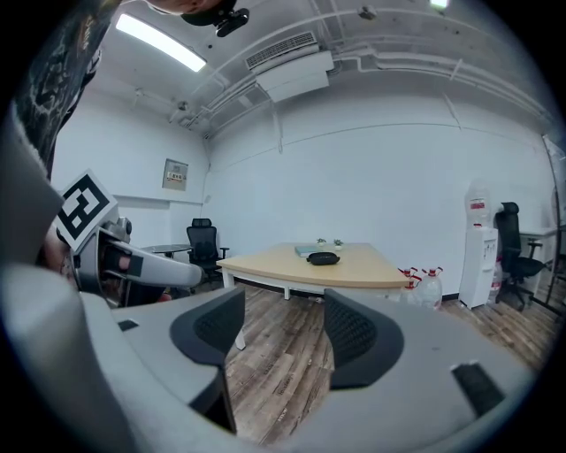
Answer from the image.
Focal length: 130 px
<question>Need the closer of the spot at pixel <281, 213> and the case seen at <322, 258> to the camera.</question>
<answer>the case seen at <322, 258></answer>
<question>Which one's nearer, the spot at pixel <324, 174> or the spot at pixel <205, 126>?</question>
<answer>the spot at pixel <324, 174></answer>
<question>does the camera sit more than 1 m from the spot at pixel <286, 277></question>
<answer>no</answer>
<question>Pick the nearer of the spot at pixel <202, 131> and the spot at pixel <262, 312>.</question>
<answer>the spot at pixel <262, 312></answer>
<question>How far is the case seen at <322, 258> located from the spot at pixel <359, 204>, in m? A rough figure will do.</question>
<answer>around 1.0 m</answer>
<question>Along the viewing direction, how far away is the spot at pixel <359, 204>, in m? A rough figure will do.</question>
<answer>around 1.4 m</answer>
